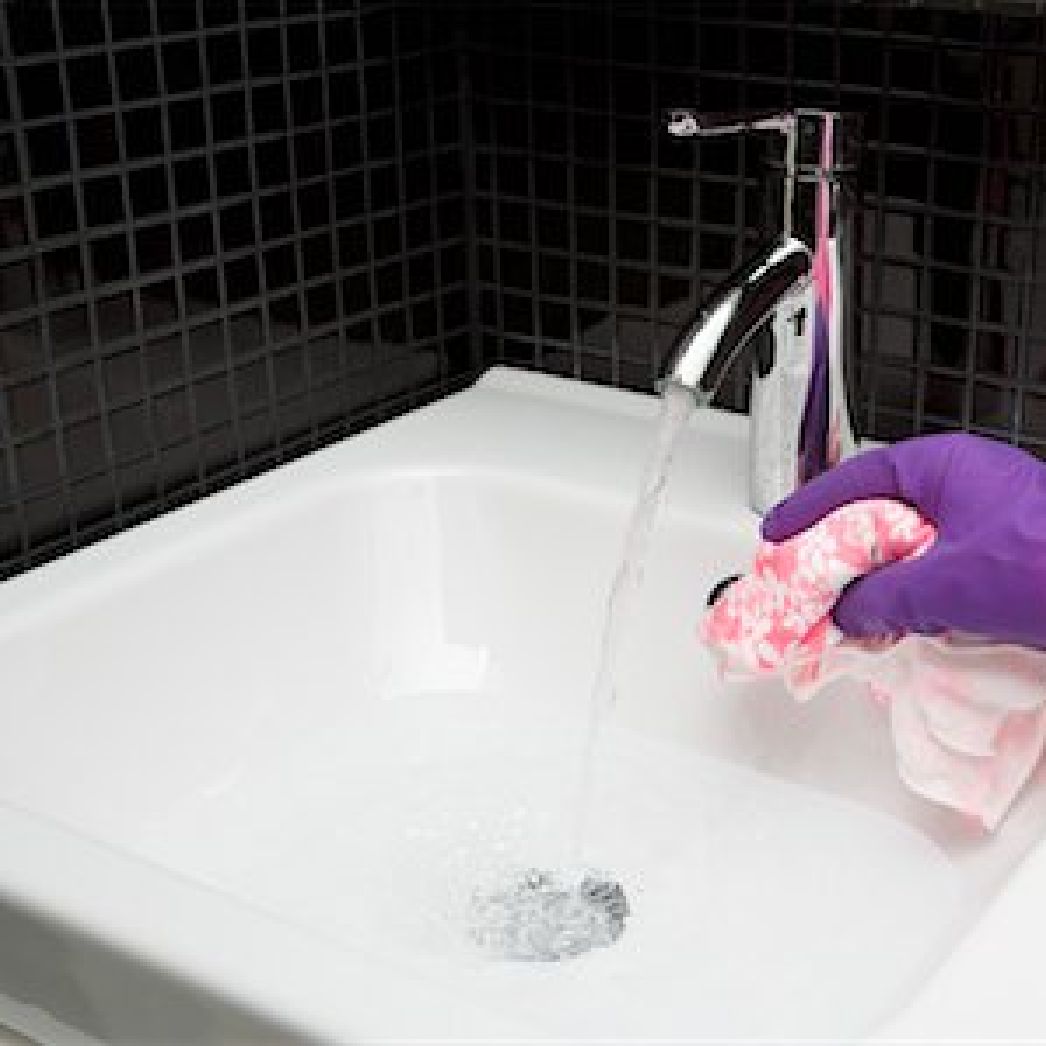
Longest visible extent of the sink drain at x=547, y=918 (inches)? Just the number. 2.6
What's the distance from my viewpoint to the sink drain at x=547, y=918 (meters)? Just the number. 1.113
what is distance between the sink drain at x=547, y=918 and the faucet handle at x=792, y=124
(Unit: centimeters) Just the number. 34.7
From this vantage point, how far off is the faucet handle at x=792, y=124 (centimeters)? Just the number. 113.1
